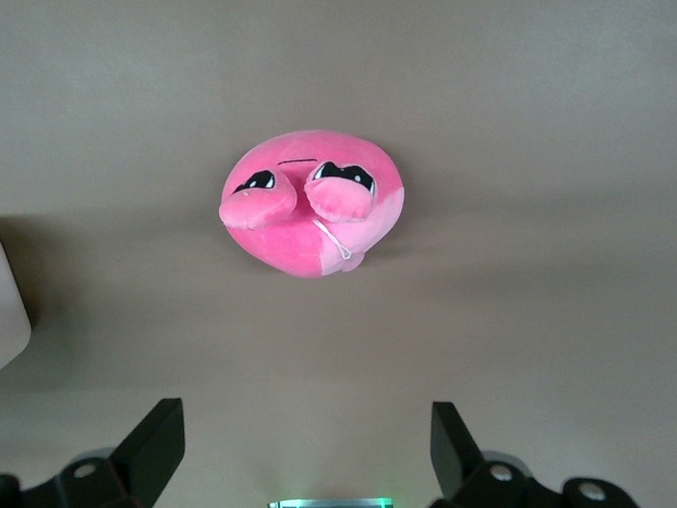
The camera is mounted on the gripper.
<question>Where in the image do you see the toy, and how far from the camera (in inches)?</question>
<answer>(x=310, y=202), 12.7 inches</answer>
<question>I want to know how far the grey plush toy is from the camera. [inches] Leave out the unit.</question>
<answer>Not in frame.</answer>
